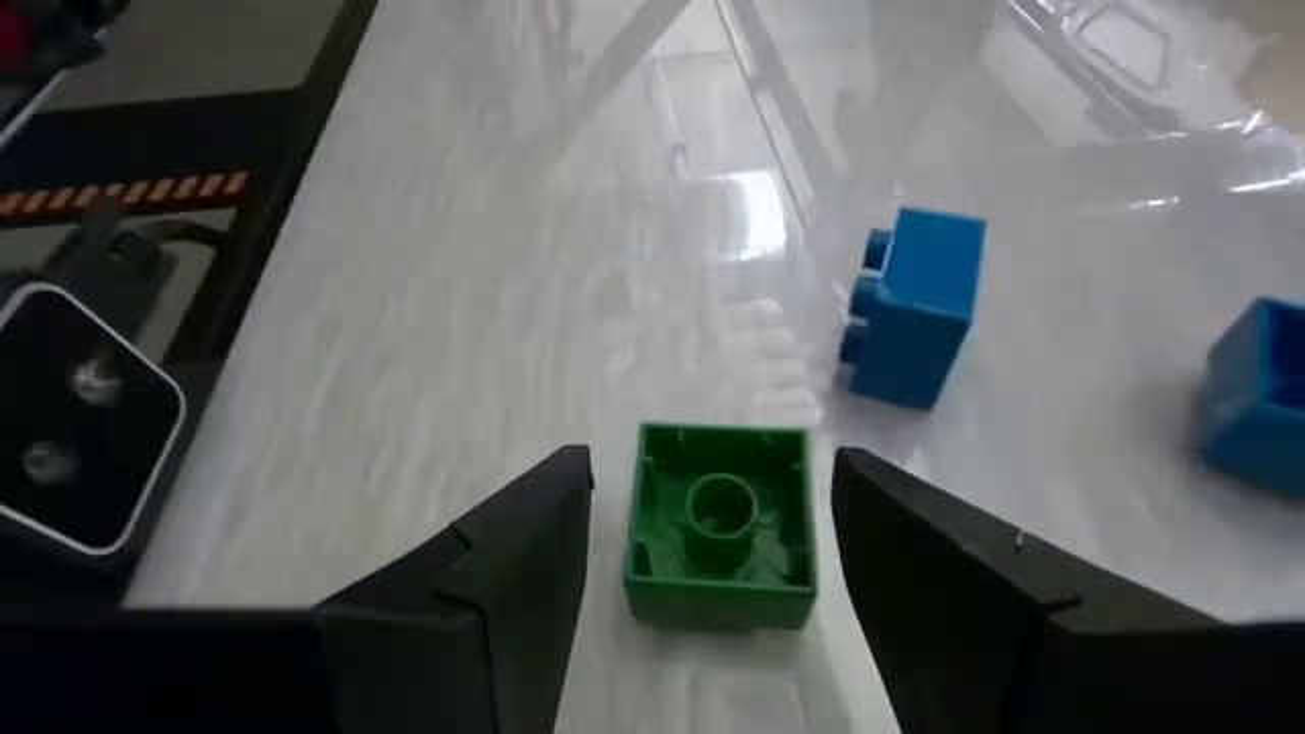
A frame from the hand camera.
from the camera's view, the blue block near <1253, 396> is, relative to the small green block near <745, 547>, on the right.
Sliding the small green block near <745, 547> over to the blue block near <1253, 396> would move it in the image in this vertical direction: up.
